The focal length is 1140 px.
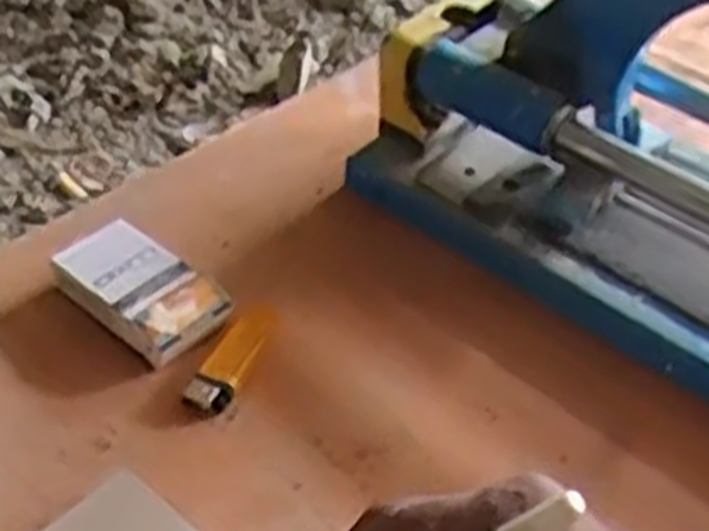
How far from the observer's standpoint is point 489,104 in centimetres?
64.4

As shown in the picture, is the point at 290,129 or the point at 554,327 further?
the point at 290,129

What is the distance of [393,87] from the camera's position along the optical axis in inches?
27.14

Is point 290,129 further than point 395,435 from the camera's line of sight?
Yes

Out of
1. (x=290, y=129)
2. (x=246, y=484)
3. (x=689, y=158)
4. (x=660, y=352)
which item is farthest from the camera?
(x=290, y=129)

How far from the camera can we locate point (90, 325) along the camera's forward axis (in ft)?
2.044

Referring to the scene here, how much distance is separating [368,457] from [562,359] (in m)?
0.123

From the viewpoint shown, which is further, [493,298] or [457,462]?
[493,298]

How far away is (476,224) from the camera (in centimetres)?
66.9

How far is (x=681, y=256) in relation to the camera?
0.648m

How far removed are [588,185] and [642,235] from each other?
43mm

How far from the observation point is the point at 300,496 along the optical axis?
0.557 m

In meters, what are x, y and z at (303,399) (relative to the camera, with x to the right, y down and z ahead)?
(-0.027, 0.070, 0.598)

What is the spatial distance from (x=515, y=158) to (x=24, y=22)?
1.483 feet

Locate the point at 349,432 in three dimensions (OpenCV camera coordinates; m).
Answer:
(-0.003, 0.085, 0.585)

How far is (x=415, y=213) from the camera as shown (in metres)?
0.692

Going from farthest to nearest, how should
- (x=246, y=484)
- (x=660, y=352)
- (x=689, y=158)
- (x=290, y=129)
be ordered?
(x=290, y=129)
(x=689, y=158)
(x=660, y=352)
(x=246, y=484)

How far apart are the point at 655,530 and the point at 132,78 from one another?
499 millimetres

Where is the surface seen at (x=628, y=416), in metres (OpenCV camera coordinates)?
(0.142, 0.078, 0.597)

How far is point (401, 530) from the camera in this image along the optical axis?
0.366 meters

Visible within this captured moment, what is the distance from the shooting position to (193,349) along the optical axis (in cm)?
59.7

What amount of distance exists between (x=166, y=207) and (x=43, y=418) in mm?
176

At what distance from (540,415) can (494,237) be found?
0.378ft
